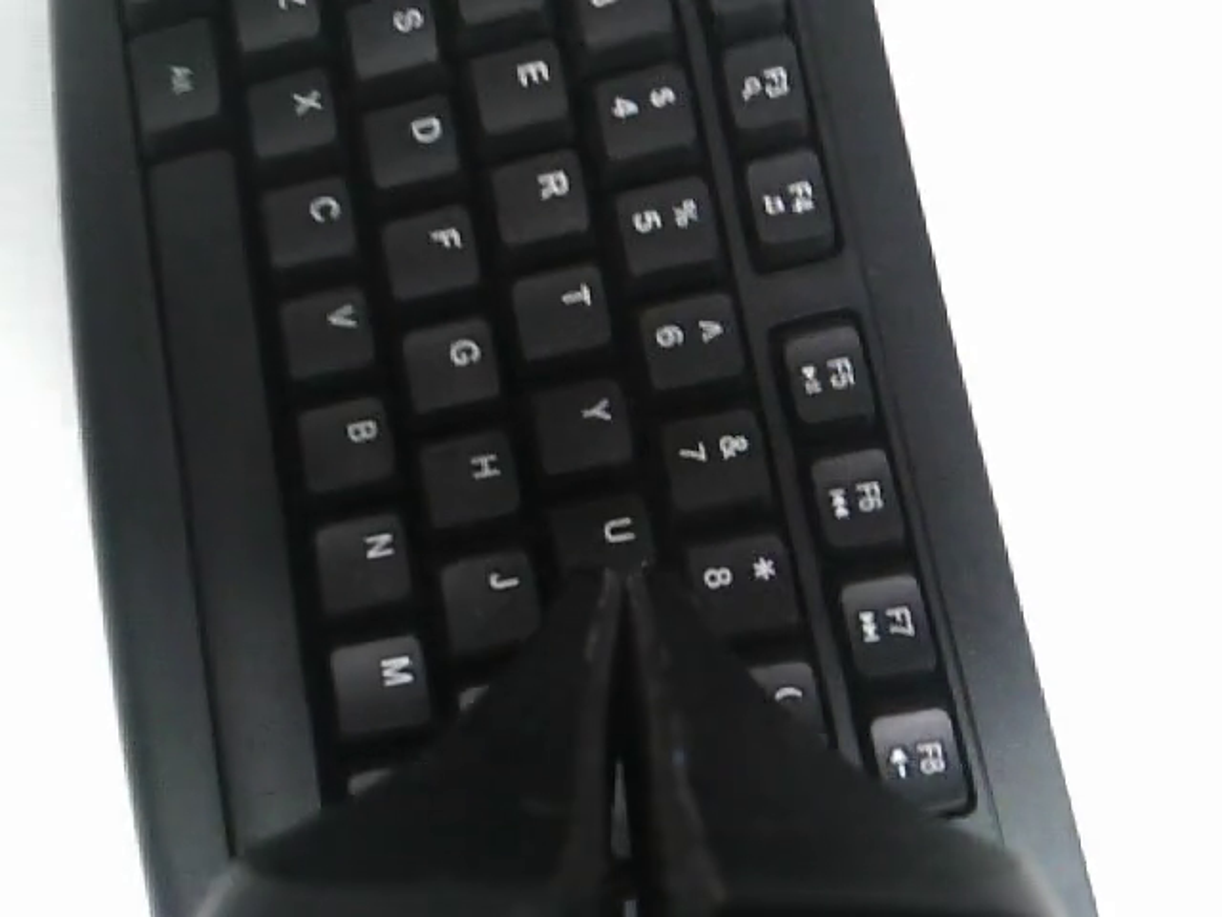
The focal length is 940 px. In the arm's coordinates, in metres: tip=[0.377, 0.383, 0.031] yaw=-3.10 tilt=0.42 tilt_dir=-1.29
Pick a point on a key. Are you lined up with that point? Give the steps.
Key: at (363, 553)
Spot straight below the gripper: (632, 653)
Offset right in the image ≈ -0.041 m
Offset up in the image ≈ 0.014 m
Image right, in the arm's axes = (cos(yaw), sin(yaw)) = (cos(-3.10), sin(-3.10)) = (-0.999, -0.042)
Image up, in the arm's axes = (-sin(yaw), cos(yaw)) = (0.042, -0.999)
Move = offset right × image right + offset up × image up = -0.041 × (-0.999, -0.042) + 0.014 × (0.042, -0.999) = (0.042, -0.012) m
New position = tip + move = (0.377, 0.383) + (0.042, -0.012) = (0.419, 0.371) m
Distance to move = √(0.042² + (-0.012)²) = 0.044 m
Lined up (within 0.02 m)? 0.044 ≥ 0.02, so no
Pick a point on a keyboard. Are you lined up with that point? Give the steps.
Keyboard: at (472, 300)
Spot straight below the gripper: (632, 653)
Offset right in the image ≈ -0.027 m
Offset up in the image ≈ 0.054 m
Image right, in the arm's axes = (cos(yaw), sin(yaw)) = (cos(-3.10), sin(-3.10)) = (-0.999, -0.042)
Image up, in the arm's axes = (-sin(yaw), cos(yaw)) = (0.042, -0.999)
Move = offset right × image right + offset up × image up = -0.027 × (-0.999, -0.042) + 0.054 × (0.042, -0.999) = (0.029, -0.053) m
New position = tip + move = (0.377, 0.383) + (0.029, -0.053) = (0.406, 0.330) m
Distance to move = √(0.029² + (-0.053)²) = 0.060 m
Lined up (within 0.02 m)? 0.060 ≥ 0.02, so no
